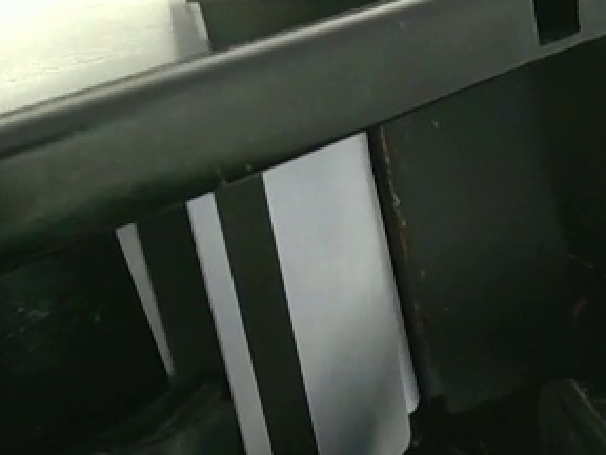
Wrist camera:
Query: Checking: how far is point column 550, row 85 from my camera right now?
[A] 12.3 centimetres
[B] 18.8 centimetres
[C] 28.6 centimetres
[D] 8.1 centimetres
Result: [A]
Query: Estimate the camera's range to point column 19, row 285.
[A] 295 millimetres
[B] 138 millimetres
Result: [B]
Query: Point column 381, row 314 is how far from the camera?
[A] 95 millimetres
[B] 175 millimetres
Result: [B]
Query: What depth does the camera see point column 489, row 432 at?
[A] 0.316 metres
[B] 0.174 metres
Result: [B]
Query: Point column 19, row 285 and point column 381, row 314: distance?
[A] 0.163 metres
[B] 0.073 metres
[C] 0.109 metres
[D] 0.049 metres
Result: [B]
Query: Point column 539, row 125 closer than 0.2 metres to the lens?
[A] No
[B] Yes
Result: [B]
